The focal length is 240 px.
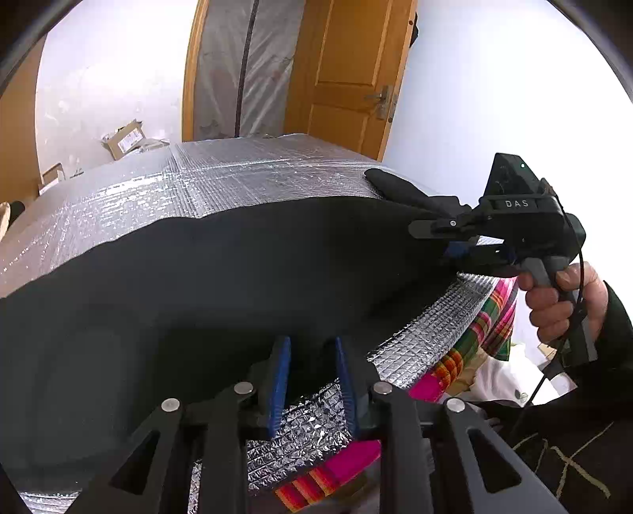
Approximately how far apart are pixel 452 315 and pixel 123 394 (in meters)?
0.23

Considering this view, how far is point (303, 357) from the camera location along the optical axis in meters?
0.13

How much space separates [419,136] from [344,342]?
1292 millimetres

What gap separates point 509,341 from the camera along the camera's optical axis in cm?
36.4

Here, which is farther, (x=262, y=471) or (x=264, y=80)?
(x=264, y=80)

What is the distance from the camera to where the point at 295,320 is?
5.34 inches

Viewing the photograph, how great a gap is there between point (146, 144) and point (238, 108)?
825 mm

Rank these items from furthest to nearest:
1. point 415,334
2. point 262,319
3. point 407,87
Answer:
point 407,87 → point 415,334 → point 262,319

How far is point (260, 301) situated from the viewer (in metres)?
0.14

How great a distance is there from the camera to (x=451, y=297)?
0.19m

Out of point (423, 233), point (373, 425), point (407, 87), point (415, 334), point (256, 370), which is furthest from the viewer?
point (407, 87)

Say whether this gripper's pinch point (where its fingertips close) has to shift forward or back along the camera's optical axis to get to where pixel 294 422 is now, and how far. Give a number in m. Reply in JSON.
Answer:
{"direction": "back", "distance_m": 0.027}

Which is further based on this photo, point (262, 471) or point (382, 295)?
point (382, 295)

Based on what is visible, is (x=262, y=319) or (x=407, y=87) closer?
(x=262, y=319)

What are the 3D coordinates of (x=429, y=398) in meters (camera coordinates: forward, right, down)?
(0.132, 0.076, 0.080)

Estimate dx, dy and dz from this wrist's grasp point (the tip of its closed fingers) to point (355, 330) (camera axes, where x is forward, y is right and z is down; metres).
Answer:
(0.016, 0.026, -0.002)

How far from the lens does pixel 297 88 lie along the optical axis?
1.38m

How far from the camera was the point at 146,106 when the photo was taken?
82.5 cm

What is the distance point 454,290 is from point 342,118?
1.31 m

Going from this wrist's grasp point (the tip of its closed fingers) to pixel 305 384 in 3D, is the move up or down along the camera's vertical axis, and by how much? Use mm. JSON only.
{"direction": "down", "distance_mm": 22}

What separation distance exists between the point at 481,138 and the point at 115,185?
4.168ft

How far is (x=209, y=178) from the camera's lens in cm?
32.9

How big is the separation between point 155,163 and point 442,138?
1.18m

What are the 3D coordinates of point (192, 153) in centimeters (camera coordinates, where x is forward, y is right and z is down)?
(44.5, -27.0, -27.8)

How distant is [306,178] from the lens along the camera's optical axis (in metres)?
0.37

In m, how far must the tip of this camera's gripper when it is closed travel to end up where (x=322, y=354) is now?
0.01

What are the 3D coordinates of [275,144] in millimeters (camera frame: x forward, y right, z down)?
(561, -98, -345)
